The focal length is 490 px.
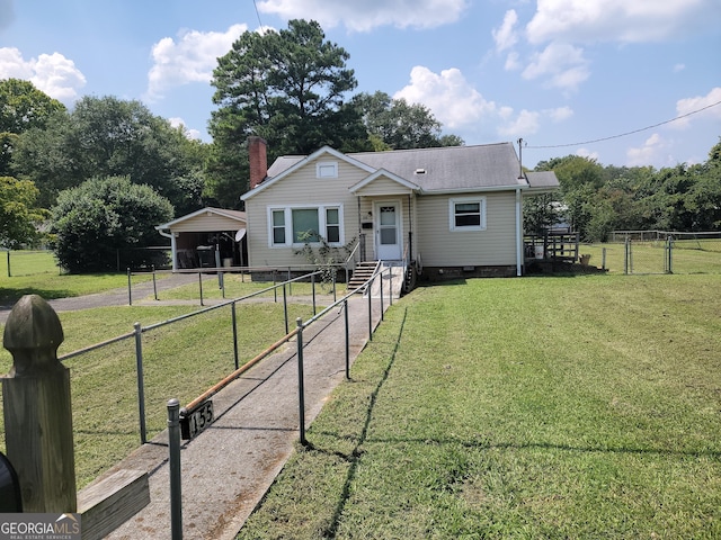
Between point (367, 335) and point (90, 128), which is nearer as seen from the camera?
point (367, 335)

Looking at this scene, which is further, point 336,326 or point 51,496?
point 336,326

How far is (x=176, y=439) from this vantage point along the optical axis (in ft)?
7.34

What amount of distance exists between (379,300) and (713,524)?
1020cm

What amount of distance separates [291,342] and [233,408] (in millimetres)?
3490

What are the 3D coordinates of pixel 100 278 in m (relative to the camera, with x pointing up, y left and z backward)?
(-0.39, 12.00, -22.73)

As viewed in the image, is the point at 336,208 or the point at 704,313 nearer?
the point at 704,313

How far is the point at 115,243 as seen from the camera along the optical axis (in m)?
26.6

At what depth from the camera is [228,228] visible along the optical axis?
74.5ft

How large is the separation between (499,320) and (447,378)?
406cm

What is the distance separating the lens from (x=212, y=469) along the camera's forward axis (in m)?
3.93

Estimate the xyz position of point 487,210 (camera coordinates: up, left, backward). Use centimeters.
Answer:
(219, -468, -1817)

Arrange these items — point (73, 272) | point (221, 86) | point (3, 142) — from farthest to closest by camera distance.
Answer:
point (3, 142) > point (221, 86) > point (73, 272)

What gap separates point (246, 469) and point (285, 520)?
0.83 meters

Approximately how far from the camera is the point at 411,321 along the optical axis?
1009 centimetres

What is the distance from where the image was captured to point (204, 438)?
4598 mm

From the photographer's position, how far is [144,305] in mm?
13695

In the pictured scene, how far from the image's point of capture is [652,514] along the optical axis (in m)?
3.22

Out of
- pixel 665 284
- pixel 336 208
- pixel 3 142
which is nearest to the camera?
pixel 665 284

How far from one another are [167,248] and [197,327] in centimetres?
1789

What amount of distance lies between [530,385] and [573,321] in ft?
14.7

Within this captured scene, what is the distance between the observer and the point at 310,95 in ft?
136

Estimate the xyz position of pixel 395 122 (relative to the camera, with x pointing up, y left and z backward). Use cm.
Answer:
(1878, -450, -6234)
